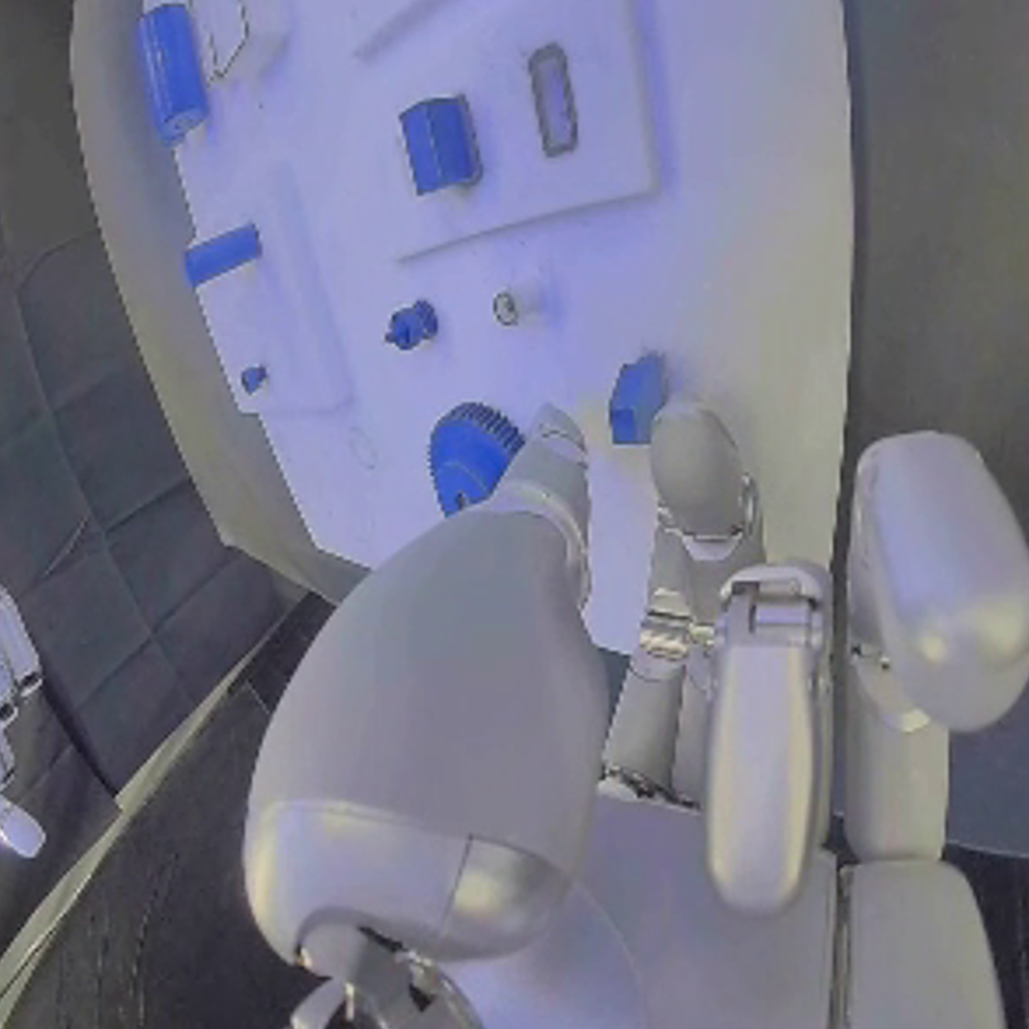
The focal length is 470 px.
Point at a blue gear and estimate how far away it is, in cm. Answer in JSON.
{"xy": [474, 446], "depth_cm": 18.5}
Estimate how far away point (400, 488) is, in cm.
25.0
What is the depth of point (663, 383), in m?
0.14
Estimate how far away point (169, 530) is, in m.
0.90
